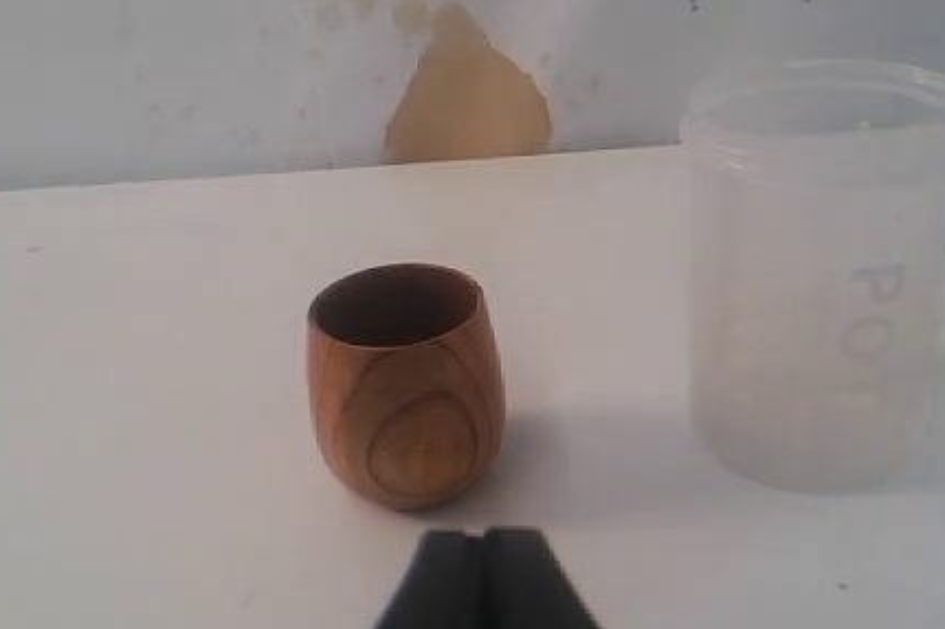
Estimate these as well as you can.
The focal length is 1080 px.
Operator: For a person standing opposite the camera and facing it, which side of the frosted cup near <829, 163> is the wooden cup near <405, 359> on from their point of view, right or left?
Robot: right
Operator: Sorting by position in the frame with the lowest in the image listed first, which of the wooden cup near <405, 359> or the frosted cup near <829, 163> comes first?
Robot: the wooden cup
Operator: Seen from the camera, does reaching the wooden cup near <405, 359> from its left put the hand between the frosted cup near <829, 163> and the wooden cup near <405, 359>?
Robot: no
